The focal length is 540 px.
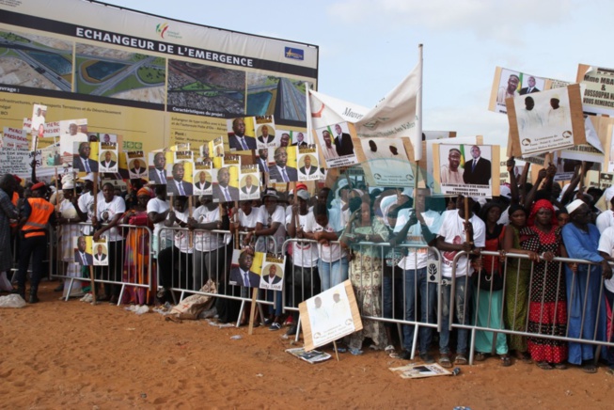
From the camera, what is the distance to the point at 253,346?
7023 millimetres

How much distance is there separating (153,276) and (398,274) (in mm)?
4397

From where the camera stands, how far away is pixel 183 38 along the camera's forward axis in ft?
62.1

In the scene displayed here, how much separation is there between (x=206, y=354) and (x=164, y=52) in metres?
14.3

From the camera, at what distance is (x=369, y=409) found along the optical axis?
16.7ft

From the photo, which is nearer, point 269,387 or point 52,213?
point 269,387

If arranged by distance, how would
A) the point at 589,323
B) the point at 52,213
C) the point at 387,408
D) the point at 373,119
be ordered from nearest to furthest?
the point at 387,408
the point at 589,323
the point at 373,119
the point at 52,213

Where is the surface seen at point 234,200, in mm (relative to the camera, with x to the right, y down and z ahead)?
(-1052, -61, 7836)

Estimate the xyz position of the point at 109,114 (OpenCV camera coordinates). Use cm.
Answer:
(-640, -294, 1747)

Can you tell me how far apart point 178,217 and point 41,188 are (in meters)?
2.89

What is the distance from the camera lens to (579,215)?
620 centimetres

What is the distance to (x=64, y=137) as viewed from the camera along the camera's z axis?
1009cm

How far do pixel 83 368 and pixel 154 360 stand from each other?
2.55ft

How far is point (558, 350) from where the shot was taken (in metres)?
6.16

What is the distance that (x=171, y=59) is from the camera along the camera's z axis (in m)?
18.7

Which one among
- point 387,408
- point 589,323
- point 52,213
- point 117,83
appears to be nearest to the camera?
point 387,408

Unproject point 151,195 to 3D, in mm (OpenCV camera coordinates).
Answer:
(-2787, -177, 9688)

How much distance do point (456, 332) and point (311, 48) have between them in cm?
1725

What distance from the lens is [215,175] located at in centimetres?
812

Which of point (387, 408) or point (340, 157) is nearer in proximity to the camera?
point (387, 408)

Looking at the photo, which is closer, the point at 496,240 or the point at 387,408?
the point at 387,408

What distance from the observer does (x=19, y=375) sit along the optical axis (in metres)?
5.77

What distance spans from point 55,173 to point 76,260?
6.69 feet
